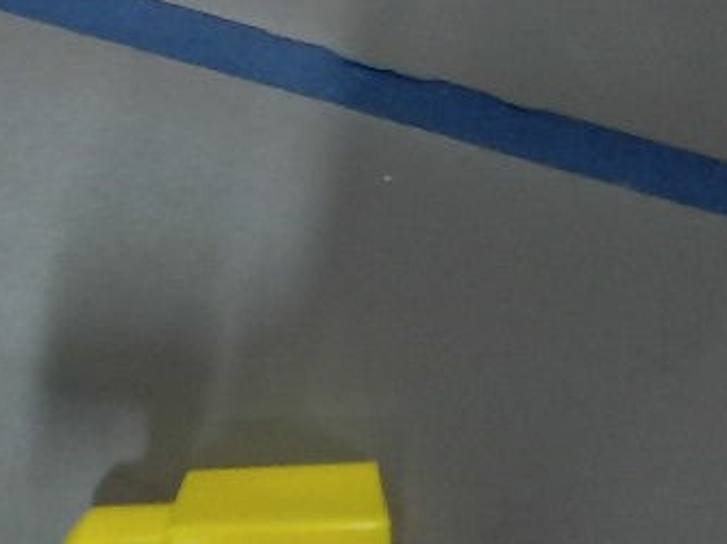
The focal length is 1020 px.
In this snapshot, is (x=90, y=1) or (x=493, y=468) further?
(x=493, y=468)

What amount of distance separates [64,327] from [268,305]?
0.04m

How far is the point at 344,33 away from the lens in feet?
0.63

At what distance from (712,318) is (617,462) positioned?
3.5 centimetres

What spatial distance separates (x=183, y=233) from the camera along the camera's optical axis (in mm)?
196

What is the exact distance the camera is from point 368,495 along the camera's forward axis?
0.599ft

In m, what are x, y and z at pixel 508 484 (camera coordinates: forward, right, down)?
(0.210, 0.029, 0.043)

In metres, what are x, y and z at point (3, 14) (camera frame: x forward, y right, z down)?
(0.187, -0.068, -0.048)

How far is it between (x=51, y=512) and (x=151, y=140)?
3.07 inches

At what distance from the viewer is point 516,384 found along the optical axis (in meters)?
0.21

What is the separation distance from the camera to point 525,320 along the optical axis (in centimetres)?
20.3

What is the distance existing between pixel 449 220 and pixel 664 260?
0.04 metres

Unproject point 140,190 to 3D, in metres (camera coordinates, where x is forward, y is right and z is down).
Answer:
(0.194, -0.043, -0.016)

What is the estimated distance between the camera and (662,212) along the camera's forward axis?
0.20 metres

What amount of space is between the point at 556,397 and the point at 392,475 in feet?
0.12

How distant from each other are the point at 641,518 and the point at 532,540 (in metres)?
0.02

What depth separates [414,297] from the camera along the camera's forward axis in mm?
201

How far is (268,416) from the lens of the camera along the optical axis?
0.20m

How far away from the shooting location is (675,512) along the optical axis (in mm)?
213
